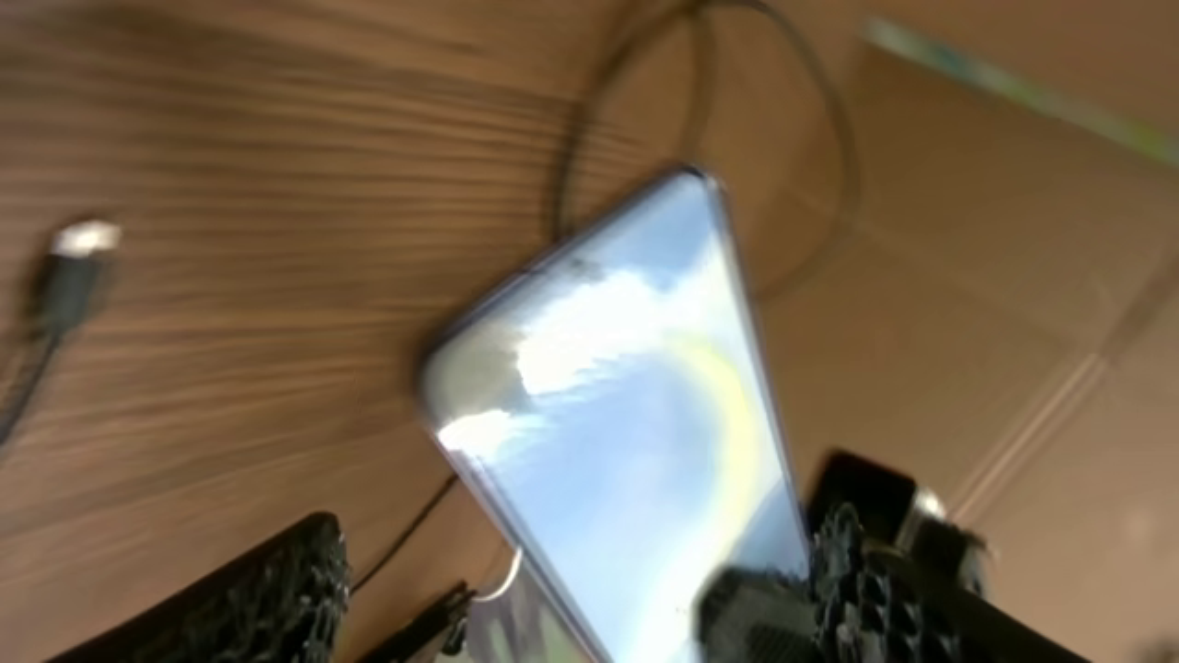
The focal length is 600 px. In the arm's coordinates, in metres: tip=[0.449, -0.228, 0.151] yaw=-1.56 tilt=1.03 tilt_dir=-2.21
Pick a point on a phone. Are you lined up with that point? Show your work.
Phone: at (599, 402)
Going straight down, the gripper lands at: (74, 135)
Gap right in the picture ≈ 0.024 m
Gap up in the picture ≈ -0.006 m
Picture right, in the arm's axes = (cos(yaw), sin(yaw)) = (cos(-1.56), sin(-1.56)) = (0.011, -1.000)
Picture up, in the arm's axes = (-sin(yaw), cos(yaw)) = (1.000, 0.011)
Move = gap right × picture right + gap up × picture up = 0.024 × (0.011, -1.000) + (-0.006) × (1.000, 0.011) = (-0.006, -0.024) m
Target = tip + move = (0.449, -0.228) + (-0.006, -0.024) = (0.443, -0.252) m
Distance to move = √((-0.006)² + (-0.024)²) = 0.025 m
Lined up (within 0.02 m)? 0.025 ≥ 0.02, so no
